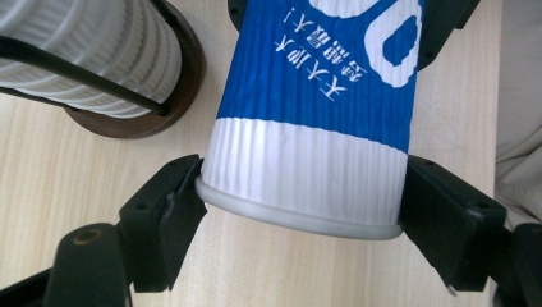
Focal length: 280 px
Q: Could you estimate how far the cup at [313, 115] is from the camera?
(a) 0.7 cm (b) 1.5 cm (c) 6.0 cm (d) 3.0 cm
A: (c)
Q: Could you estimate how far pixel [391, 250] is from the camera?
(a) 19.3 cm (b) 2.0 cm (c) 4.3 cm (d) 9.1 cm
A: (a)
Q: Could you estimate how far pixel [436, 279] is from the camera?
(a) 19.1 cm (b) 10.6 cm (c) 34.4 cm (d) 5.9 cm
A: (a)
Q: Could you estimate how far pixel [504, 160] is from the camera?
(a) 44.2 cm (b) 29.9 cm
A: (b)
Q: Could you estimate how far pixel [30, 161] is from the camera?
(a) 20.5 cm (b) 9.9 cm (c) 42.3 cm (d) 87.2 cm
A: (a)
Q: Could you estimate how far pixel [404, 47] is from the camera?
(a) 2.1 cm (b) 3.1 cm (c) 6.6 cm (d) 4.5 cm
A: (c)
